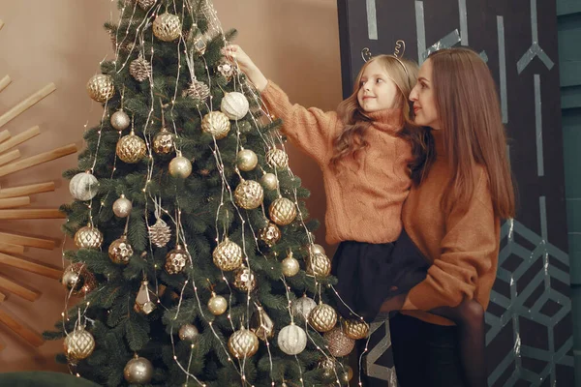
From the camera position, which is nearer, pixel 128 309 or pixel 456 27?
pixel 128 309

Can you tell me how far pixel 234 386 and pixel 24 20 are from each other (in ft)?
5.01

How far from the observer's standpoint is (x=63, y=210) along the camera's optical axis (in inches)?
70.4

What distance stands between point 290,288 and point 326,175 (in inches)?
17.5

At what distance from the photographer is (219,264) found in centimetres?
160

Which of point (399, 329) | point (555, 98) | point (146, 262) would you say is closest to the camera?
point (146, 262)

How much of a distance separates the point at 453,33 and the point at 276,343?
1.32 meters

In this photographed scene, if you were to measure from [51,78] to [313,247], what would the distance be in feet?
4.01

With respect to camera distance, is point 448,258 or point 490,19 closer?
point 448,258

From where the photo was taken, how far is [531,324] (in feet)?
7.84

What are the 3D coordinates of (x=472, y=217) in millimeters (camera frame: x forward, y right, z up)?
(1816, 546, -71)

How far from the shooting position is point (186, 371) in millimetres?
1638

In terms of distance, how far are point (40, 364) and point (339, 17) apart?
1669 millimetres

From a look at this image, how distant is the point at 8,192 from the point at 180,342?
938 millimetres

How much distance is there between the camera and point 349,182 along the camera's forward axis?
6.51 ft

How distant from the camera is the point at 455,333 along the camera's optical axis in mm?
1882

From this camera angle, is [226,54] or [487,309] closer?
[226,54]

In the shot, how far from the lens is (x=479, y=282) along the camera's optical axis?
1872 mm

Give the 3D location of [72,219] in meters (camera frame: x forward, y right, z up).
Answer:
(1.70, -0.62, -0.07)

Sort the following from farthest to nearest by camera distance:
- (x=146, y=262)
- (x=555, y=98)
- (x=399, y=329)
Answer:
1. (x=555, y=98)
2. (x=399, y=329)
3. (x=146, y=262)

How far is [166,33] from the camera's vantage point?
1.63 metres

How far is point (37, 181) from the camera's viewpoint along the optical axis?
2.23 m

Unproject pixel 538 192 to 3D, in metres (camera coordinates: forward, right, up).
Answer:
(2.40, 0.99, 0.01)
